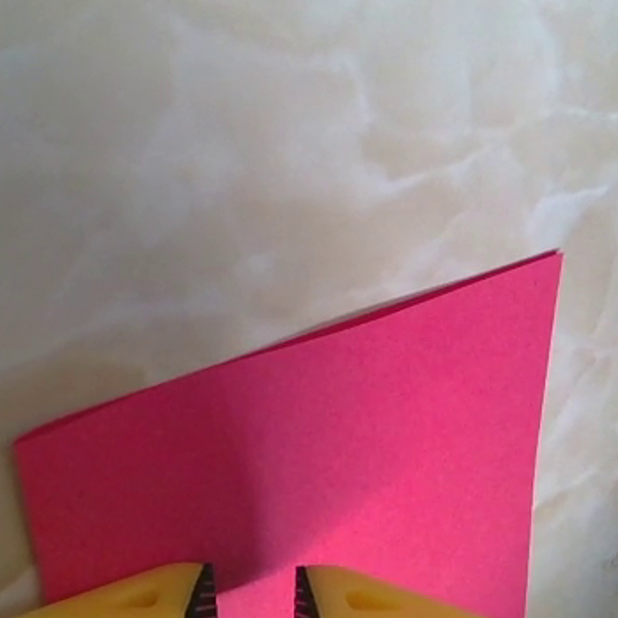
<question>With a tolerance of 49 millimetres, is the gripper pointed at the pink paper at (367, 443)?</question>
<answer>yes</answer>
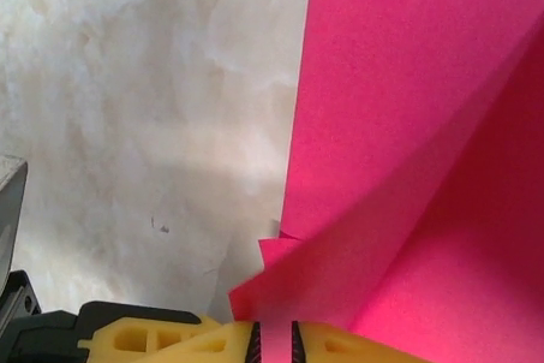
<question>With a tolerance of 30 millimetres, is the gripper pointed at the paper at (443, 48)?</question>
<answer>no</answer>
